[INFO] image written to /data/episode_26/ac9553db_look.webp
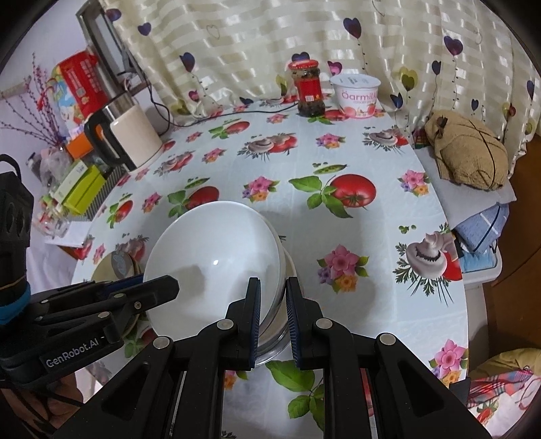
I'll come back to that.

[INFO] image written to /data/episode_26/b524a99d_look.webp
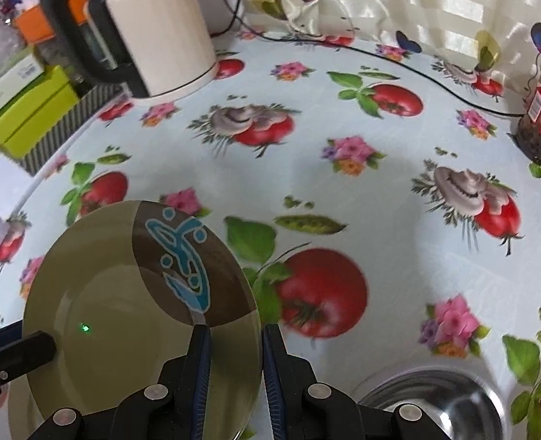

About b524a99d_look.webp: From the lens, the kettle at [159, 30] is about 29.1 cm away.
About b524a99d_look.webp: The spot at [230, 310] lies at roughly 11.6 cm from the camera.
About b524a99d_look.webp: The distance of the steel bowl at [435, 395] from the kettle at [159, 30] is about 42.3 cm.
